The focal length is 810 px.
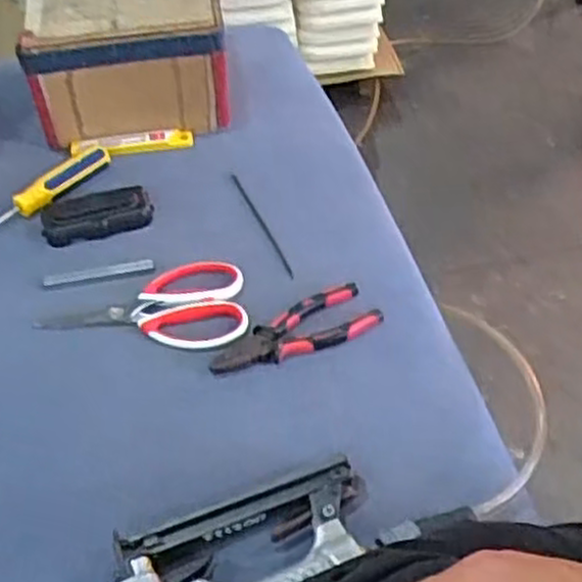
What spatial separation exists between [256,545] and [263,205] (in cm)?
37.9

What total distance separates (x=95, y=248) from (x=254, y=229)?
0.158 m

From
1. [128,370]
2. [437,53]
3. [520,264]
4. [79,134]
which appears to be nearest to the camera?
[128,370]

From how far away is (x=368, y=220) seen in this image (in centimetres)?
84.3

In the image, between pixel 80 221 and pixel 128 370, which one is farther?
pixel 80 221

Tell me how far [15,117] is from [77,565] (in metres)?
0.614

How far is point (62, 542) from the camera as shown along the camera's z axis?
581mm

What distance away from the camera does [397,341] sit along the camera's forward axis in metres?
0.709

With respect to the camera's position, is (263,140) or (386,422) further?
(263,140)

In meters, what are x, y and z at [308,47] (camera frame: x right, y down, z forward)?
(0.048, -0.661, 2.190)

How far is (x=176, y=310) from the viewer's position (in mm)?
727

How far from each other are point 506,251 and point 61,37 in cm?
131.9

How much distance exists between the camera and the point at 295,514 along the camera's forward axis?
1.935ft

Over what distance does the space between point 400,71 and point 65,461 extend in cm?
192.9

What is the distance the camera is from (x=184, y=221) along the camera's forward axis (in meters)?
0.815

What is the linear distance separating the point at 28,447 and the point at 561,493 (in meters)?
1.090

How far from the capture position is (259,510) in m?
0.575

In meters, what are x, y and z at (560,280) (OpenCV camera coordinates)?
(0.604, -0.024, 1.835)

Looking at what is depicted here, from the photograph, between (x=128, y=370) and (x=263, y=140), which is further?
(x=263, y=140)

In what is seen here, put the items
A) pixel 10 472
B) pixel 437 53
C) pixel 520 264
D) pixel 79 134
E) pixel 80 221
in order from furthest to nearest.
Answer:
pixel 437 53, pixel 520 264, pixel 79 134, pixel 80 221, pixel 10 472

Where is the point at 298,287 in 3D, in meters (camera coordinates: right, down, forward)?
(0.007, -0.003, 0.741)

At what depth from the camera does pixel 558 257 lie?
6.238 ft

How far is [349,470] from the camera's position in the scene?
0.597 meters
